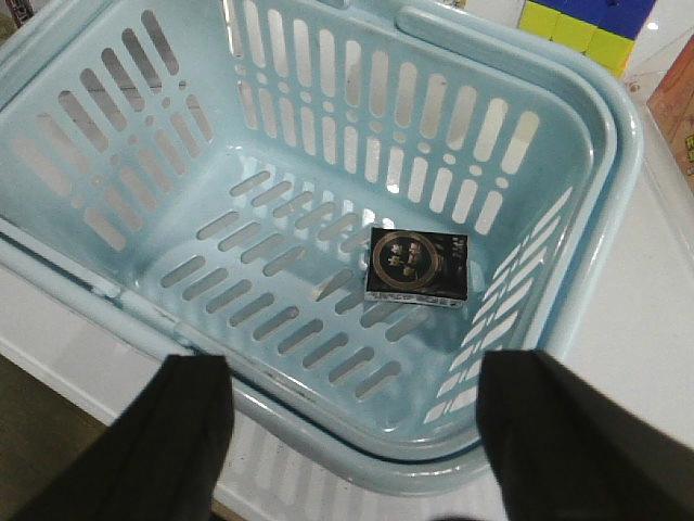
Q1. What is the depth value of the spot at pixel <568, 188> in cm? A rough figure will do.
A1. 28 cm

Q2. From the spot at pixel <572, 308>, how far is the spot at pixel <547, 389> in cm? A rough figure will do.
A2. 13 cm

Q3. what depth is the spot at pixel <342, 347> at
Measure in cm. A rough figure will do.
A3. 40 cm

Q4. Report the point-to-point distance between the spot at pixel <171, 245> and the spot at pixel <568, 188>. Measure in cm. A rough figure will do.
A4. 30 cm

Q5. what is distance of the spot at pixel <171, 245> to the camera
Measure in cm. A rough figure will do.
A5. 43 cm

Q6. Which one is more in the foreground, the spot at pixel <602, 480> or the spot at pixel <144, 335>?
A6. the spot at pixel <602, 480>

Q7. Is the spot at pixel <572, 308> nearer to the point the photo was taken from than the spot at pixel <547, 389>?
A7. no

